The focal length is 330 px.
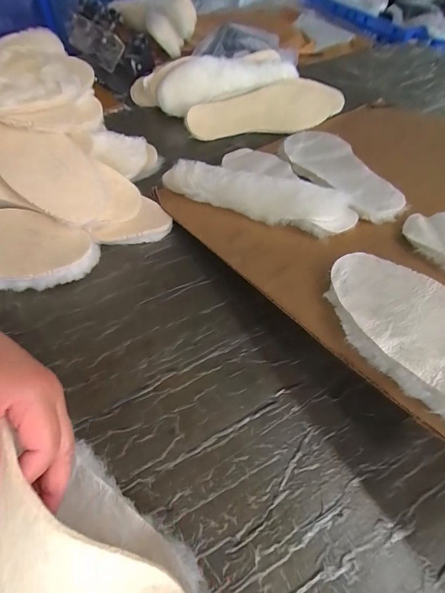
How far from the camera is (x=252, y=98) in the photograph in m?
0.63

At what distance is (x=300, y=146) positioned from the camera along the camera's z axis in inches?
21.32

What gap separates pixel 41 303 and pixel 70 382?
0.12 meters

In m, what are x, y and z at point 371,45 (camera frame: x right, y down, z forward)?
(0.411, -0.694, 0.908)

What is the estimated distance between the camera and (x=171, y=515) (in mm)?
283

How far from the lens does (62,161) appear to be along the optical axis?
0.41m

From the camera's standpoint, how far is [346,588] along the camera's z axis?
0.26m

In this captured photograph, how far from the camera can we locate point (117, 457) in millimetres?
306

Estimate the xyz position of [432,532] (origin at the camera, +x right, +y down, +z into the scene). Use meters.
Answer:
(0.178, 0.200, 0.279)

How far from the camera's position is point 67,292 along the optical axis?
0.41m

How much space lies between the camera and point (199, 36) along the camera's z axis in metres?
0.83

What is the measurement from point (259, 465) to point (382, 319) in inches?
6.83

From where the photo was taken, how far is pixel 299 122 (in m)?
0.64

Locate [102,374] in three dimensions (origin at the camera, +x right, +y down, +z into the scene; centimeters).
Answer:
(-13.0, 8.4, 35.5)

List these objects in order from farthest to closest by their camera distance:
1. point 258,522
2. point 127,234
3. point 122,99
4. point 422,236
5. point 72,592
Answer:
point 122,99 → point 127,234 → point 422,236 → point 258,522 → point 72,592

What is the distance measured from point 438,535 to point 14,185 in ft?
1.84

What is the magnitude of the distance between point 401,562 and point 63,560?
25.8cm

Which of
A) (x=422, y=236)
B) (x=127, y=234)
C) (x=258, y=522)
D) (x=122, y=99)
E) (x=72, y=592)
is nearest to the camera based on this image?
(x=72, y=592)

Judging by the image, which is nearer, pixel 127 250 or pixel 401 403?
pixel 401 403

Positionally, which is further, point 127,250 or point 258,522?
point 127,250

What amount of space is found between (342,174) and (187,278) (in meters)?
0.26

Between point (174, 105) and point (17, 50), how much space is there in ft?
0.87
